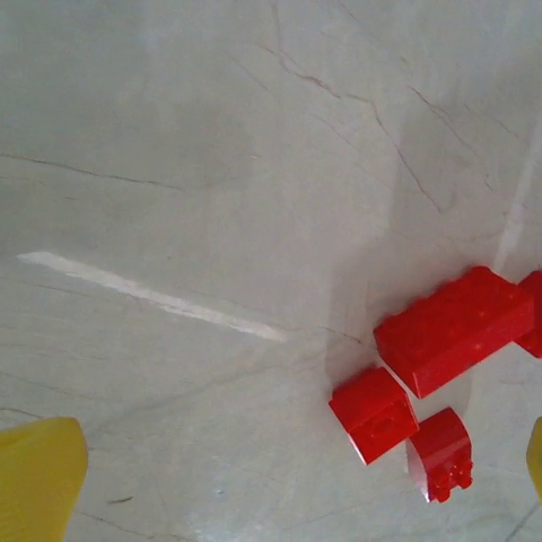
**Question:** Check whether the small cube near (370,405) sits less than 5.5 cm away from the jaw tips.
A. No
B. Yes
**Answer:** A.

